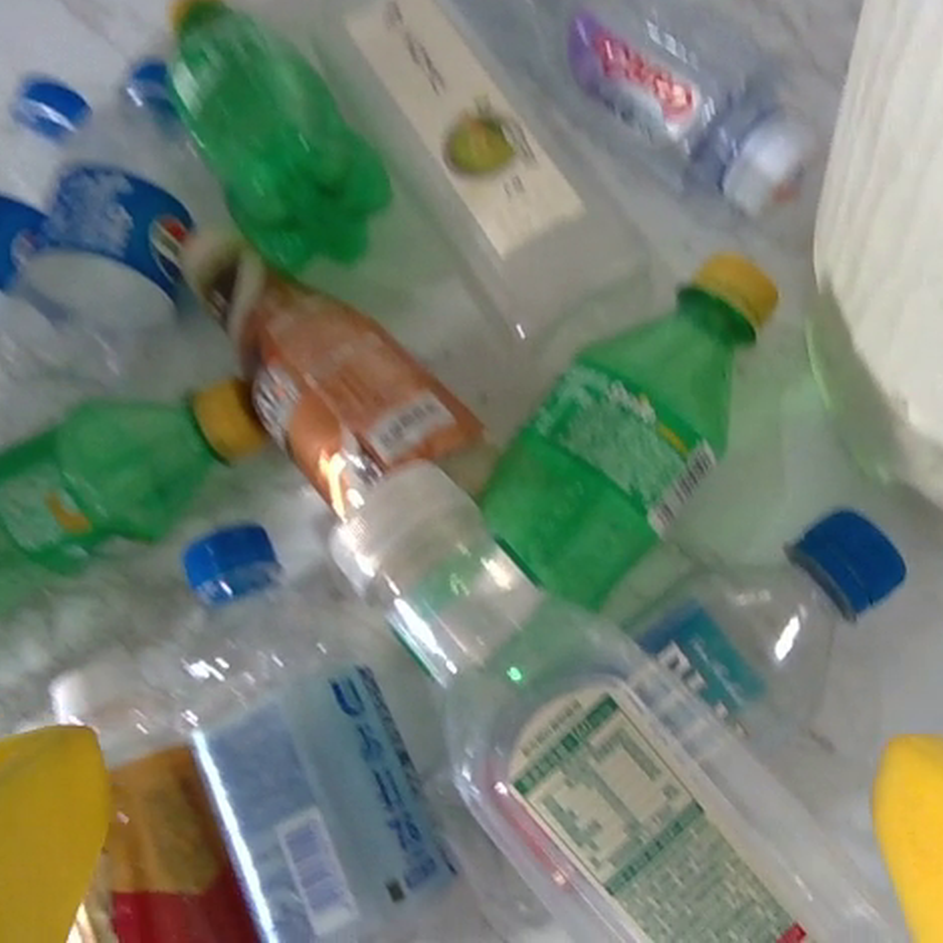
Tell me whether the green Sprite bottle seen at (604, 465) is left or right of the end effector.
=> right
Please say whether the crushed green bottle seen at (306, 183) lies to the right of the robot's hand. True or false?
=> false
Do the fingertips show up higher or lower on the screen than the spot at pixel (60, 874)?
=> higher
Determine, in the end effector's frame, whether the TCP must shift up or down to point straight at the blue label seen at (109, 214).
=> up
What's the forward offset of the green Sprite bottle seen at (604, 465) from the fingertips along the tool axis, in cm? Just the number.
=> 14.9
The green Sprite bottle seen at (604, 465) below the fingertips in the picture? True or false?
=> false
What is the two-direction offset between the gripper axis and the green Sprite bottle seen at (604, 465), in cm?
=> right by 3.3, down by 2.8
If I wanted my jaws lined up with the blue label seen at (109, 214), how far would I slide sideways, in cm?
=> left by 15.1
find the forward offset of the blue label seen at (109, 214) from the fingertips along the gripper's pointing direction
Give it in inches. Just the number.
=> 9.8
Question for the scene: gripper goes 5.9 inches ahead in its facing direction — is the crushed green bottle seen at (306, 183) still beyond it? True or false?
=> true
